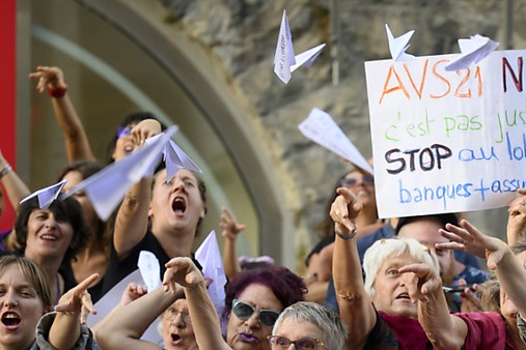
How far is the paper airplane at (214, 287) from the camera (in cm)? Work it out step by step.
Endpoints: (203, 241), (224, 332)
Physical size ~ 36.3 cm
Apparent size = sqrt((224 - 203)**2 + (332 - 241)**2) = 93 px
Focal length ~ 3540 px
Depth = focal length * physical size / apparent size = 3540 * 36.3 / 93 = 1381.7 cm
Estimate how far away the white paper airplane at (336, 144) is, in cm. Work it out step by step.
Endpoints: (298, 127), (373, 170)
Physical size ~ 36.3 cm
Apparent size = sqrt((373 - 298)**2 + (170 - 127)**2) = 86 px
Depth = focal length * physical size / apparent size = 3540 * 36.3 / 86 = 1494.2 cm
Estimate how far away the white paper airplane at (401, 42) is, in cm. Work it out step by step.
Endpoints: (386, 23), (412, 57)
Physical size ~ 16.2 cm
Apparent size = sqrt((412 - 386)**2 + (57 - 23)**2) = 43 px
Depth = focal length * physical size / apparent size = 3540 * 16.2 / 43 = 1333.7 cm
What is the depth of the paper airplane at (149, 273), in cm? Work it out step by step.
Endpoints: (142, 250), (156, 288)
Physical size ~ 14.9 cm
Apparent size = sqrt((156 - 142)**2 + (288 - 250)**2) = 40 px
Depth = focal length * physical size / apparent size = 3540 * 14.9 / 40 = 1318.7 cm
